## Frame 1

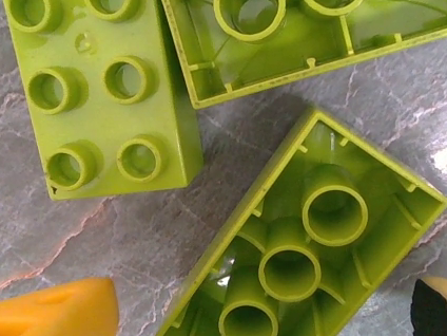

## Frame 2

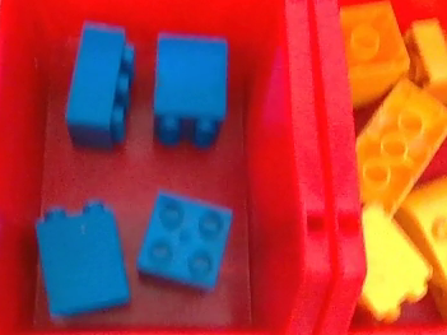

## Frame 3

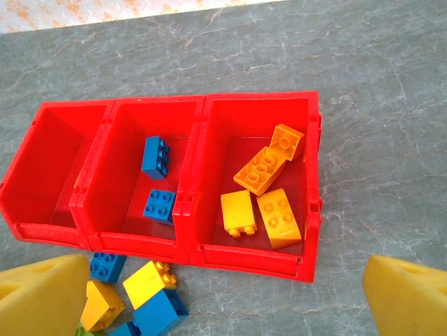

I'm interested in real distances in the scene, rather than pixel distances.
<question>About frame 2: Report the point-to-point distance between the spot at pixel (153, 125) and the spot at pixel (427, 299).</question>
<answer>15.5 cm</answer>
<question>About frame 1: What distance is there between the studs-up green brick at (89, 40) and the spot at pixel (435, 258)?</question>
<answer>9.7 cm</answer>
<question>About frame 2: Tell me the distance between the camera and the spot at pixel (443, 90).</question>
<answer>25.1 cm</answer>
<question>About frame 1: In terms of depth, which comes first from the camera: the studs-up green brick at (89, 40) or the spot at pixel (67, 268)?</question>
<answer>the studs-up green brick at (89, 40)</answer>
